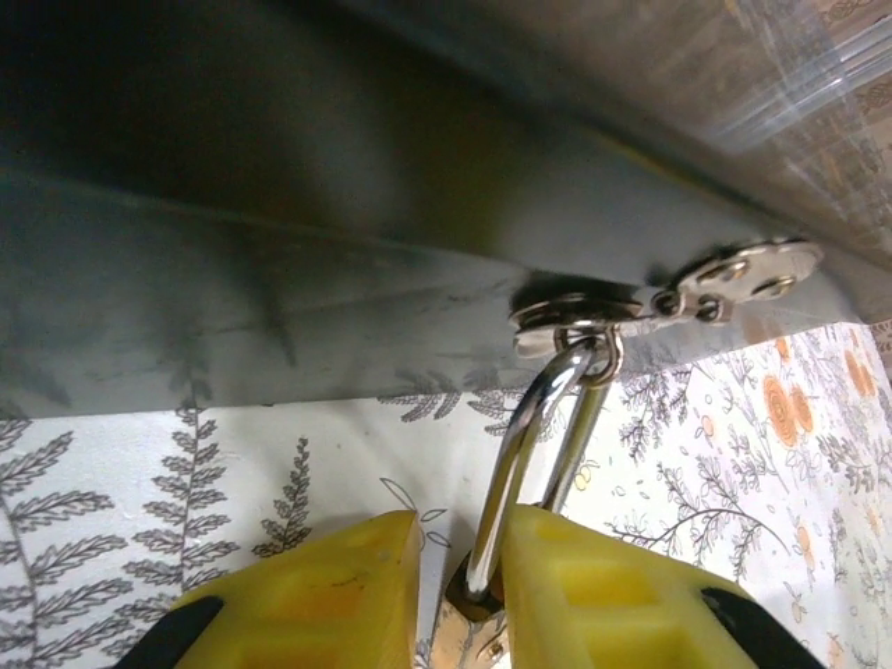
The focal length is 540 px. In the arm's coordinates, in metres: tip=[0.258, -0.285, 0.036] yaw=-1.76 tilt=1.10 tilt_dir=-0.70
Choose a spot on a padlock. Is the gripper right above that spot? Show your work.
Padlock: pixel (471, 626)
Where the gripper would land: (461, 534)
Error right in the picture ≈ 0.010 m
Error up in the picture ≈ -0.015 m
Picture right, in the arm's axes = (cos(yaw), sin(yaw)) = (cos(-1.76), sin(-1.76)) = (-0.188, -0.982)
Picture up, in the arm's axes = (-sin(yaw), cos(yaw)) = (0.982, -0.188)
Move = error right × picture right + error up × picture up = 0.010 × (-0.188, -0.982) + (-0.015) × (0.982, -0.188) = (-0.017, -0.007) m
Goal = tip + move = (0.258, -0.285) + (-0.017, -0.007) = (0.241, -0.292) m
Length of the move = √((-0.017)² + (-0.007)²) = 0.018 m
Lined up (within 0.02 m)? 0.018 < 0.02, so yes
